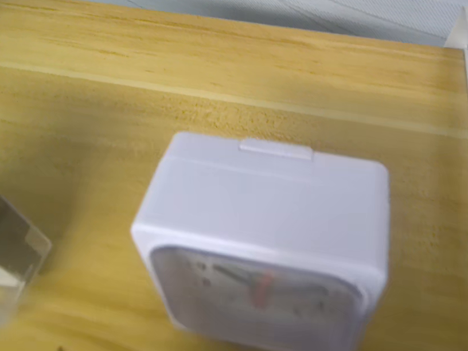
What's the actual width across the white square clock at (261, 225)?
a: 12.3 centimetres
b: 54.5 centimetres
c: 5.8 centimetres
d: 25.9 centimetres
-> c
